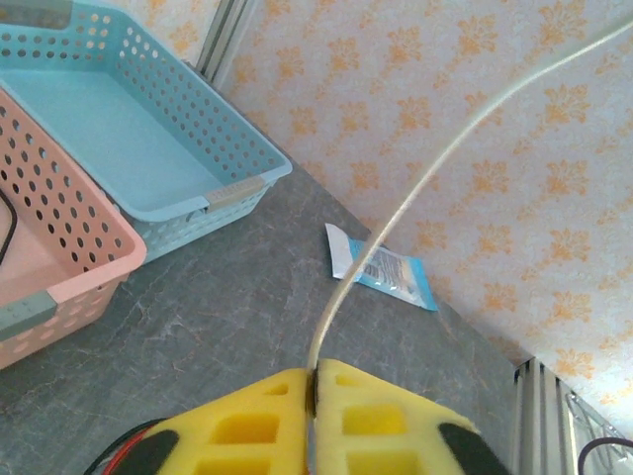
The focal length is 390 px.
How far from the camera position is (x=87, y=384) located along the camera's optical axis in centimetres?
25.2

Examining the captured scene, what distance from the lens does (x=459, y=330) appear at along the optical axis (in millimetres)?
541

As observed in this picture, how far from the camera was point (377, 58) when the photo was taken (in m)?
0.572

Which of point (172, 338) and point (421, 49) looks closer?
point (172, 338)

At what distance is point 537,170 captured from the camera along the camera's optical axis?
20.59 inches

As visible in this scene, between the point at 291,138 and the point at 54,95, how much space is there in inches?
14.19

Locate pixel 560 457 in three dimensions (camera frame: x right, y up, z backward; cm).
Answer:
(30.1, -26.5, -46.6)

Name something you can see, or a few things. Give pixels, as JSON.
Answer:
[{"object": "pale white cable", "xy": [319, 335]}]

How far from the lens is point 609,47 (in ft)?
1.470

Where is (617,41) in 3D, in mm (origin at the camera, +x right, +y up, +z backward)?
(351, 226, -443)

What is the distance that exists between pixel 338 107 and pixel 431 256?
0.932 ft

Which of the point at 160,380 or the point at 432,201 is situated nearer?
the point at 160,380

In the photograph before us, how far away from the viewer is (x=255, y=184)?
35.9 centimetres

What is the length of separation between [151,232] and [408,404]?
261 mm

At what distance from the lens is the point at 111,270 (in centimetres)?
22.2

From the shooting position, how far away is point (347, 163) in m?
0.648

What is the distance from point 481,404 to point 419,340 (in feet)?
0.326

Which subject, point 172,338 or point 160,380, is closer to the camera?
point 160,380
